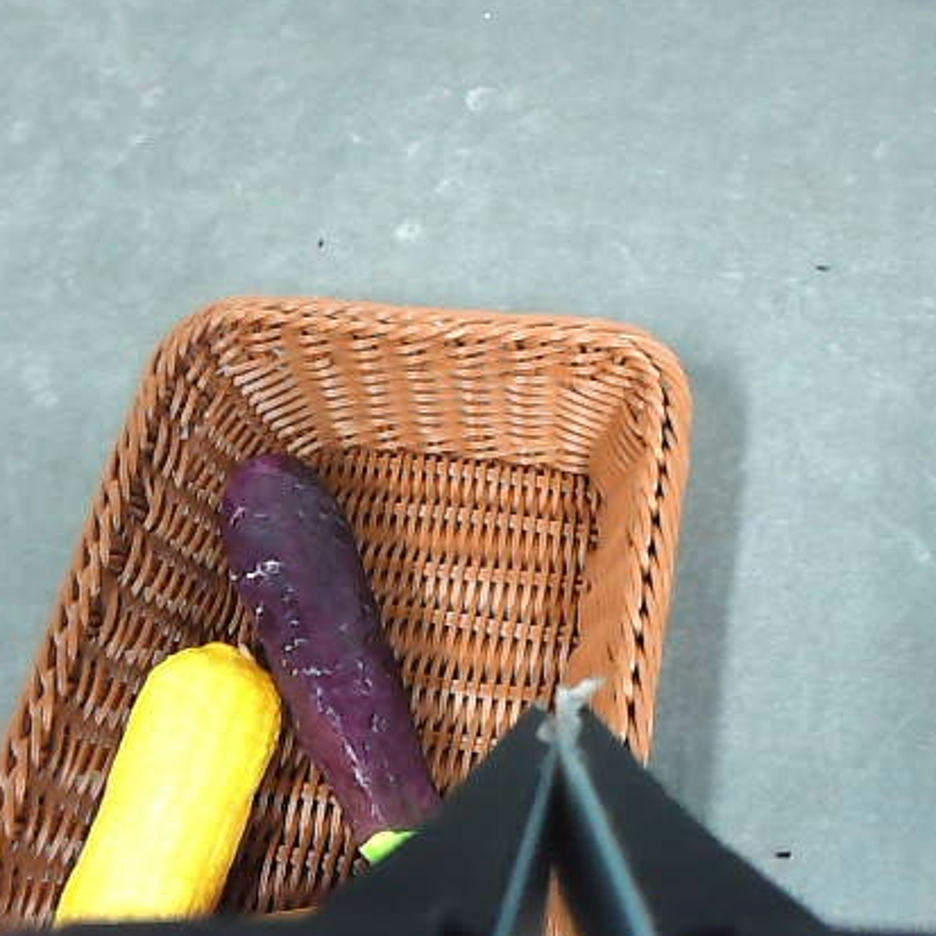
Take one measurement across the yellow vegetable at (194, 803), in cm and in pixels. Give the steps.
Actual span ≈ 4.4 cm
Edges: (110, 771), (246, 823)
Span in the image = √((246 - 110)² + (823 - 771)²) = 146 px
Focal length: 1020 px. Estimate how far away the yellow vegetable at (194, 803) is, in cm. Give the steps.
Depth = focal length × actual span / span in the image = 1020 × 4.4 / 146 = 30.7 cm
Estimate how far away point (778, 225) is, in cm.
44.8
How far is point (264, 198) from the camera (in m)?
0.48
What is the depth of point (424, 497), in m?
0.40
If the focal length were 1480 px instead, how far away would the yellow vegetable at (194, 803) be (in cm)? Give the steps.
Depth = focal length × actual span / span in the image = 1480 × 4.4 / 146 = 44.6 cm
